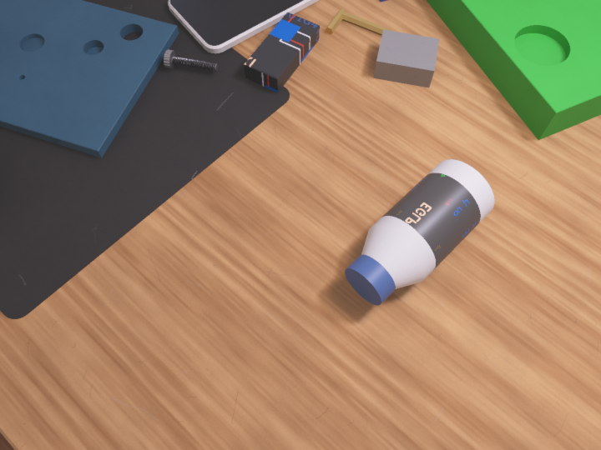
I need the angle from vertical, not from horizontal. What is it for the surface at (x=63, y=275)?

90 deg

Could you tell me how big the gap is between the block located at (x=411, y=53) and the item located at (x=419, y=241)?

9 cm

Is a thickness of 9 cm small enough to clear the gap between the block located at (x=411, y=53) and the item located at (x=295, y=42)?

no

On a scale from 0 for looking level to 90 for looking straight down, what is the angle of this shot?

63 deg

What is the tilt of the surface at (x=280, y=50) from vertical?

90 deg

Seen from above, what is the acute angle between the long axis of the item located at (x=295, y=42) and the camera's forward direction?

29 deg

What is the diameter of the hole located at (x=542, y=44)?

4 cm

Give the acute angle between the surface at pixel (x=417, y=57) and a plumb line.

90 deg

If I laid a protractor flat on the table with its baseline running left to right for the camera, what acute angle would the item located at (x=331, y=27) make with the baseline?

29 deg

